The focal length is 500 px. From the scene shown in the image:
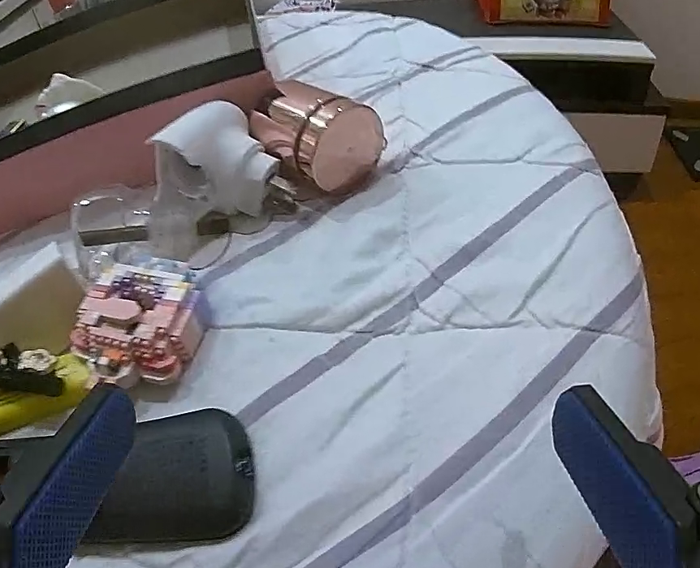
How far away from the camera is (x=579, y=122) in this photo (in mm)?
971

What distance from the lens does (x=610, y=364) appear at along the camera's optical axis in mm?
154

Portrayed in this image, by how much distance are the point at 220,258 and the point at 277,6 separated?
1183 mm

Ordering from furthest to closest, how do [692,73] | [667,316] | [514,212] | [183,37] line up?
[692,73] > [667,316] > [183,37] > [514,212]

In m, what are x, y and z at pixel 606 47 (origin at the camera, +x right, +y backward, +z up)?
(0.549, -0.875, 0.491)

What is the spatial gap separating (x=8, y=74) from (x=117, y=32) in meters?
0.12

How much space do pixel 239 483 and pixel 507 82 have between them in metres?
0.26

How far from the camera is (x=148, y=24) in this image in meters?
0.37

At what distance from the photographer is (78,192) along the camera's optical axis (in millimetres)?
246

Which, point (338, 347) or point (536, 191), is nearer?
point (338, 347)

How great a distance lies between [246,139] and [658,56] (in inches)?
58.08

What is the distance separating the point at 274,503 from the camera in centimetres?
13.8

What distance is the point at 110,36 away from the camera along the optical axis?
37.0cm

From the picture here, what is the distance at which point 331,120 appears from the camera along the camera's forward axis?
201 mm

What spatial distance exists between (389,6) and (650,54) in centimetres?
64.4

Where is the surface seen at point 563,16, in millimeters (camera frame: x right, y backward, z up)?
(489, -942, 596)

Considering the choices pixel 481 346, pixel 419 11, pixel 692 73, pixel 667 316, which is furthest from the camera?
pixel 692 73

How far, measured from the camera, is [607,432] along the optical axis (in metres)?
0.09

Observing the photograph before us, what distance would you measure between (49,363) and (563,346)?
0.605 ft

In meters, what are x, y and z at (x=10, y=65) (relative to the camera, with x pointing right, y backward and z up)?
(-0.318, -0.356, 0.198)

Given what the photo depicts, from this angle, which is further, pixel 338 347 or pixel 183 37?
pixel 183 37

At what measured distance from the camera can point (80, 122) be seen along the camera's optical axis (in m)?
0.22

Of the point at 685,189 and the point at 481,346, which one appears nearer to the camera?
the point at 481,346
